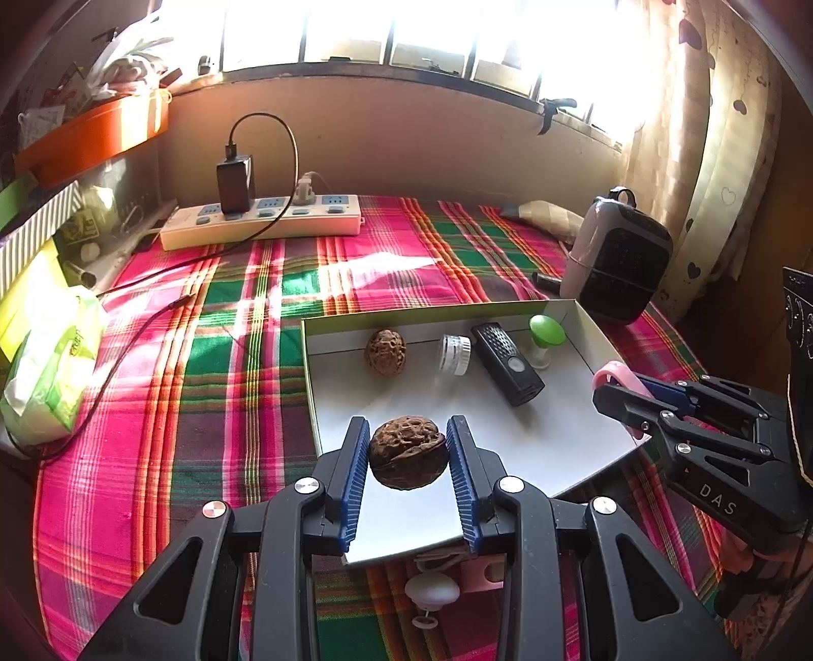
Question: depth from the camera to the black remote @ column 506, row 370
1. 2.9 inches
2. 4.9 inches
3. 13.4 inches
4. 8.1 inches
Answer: 4

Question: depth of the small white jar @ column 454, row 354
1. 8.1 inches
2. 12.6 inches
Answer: 1

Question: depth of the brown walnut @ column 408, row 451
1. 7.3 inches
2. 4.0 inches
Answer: 2

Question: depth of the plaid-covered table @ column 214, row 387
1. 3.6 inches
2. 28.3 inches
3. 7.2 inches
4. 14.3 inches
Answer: 3

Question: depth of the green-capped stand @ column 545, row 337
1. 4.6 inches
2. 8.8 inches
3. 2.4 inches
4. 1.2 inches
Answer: 2

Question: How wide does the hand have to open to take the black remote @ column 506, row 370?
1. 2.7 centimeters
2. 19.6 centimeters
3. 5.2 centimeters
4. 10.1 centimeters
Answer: 1

